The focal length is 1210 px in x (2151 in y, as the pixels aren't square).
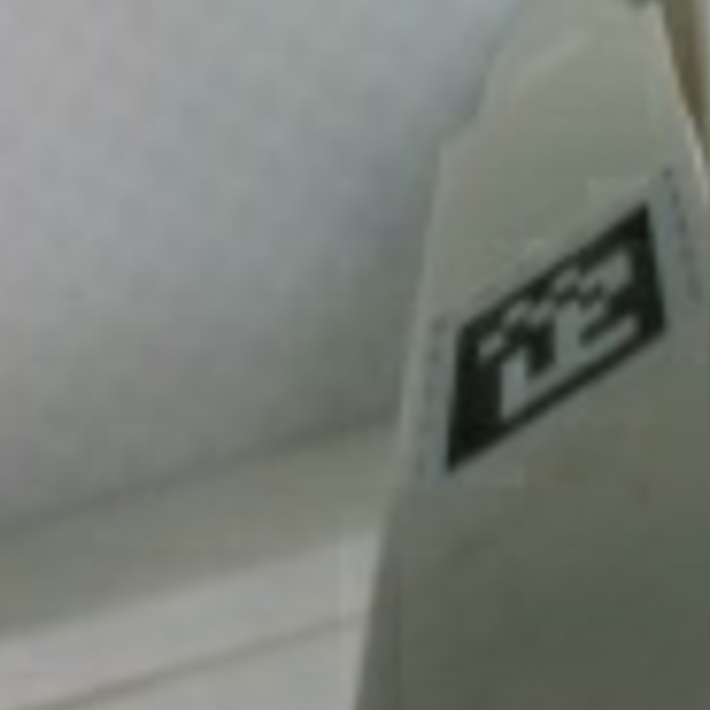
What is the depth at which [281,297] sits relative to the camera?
0.200 metres

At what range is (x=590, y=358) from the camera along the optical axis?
10.4 centimetres

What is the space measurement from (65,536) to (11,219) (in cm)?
3.0

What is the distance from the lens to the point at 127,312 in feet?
0.668

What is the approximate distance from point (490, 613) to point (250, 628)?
0.101 metres

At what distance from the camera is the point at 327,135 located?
194 millimetres

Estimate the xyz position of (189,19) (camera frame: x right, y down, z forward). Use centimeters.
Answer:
(-2.5, -2.9, 19.3)

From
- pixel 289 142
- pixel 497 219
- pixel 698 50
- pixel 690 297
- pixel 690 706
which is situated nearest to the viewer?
pixel 690 706

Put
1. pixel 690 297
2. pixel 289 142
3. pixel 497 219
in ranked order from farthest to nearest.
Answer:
pixel 289 142 → pixel 497 219 → pixel 690 297

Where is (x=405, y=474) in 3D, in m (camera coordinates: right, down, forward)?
(0.004, 0.006, 0.109)

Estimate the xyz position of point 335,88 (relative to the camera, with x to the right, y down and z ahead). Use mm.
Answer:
(-3, -23, 192)

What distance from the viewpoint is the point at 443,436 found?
11.0 cm

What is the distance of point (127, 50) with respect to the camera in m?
0.195

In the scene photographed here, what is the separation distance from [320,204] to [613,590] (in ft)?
0.395

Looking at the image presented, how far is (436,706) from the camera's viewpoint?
0.084 metres

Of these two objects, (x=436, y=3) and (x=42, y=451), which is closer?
(x=436, y=3)

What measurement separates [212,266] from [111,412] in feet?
0.072

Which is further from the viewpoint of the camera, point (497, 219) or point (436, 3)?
point (436, 3)

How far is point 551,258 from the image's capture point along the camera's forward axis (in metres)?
0.122

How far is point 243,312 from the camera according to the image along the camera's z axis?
0.660ft

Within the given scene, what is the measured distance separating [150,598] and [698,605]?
124 mm
